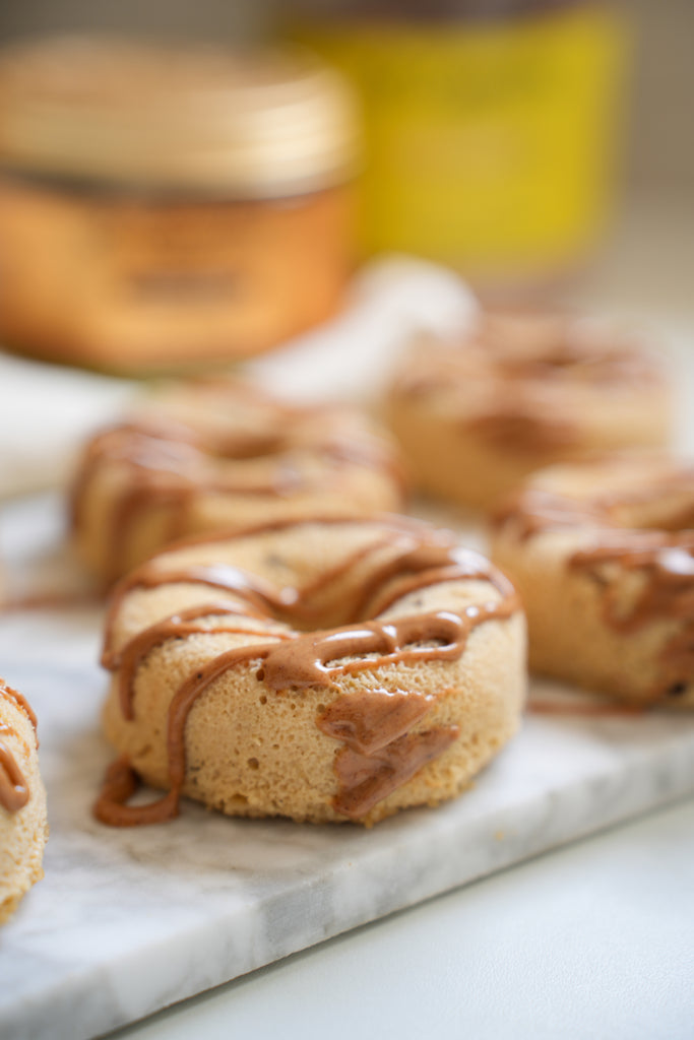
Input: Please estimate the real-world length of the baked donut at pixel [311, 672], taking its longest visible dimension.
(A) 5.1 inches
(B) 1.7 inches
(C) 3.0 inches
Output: (C)
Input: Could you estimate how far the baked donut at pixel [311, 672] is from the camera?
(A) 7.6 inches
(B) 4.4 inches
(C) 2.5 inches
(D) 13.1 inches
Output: (D)
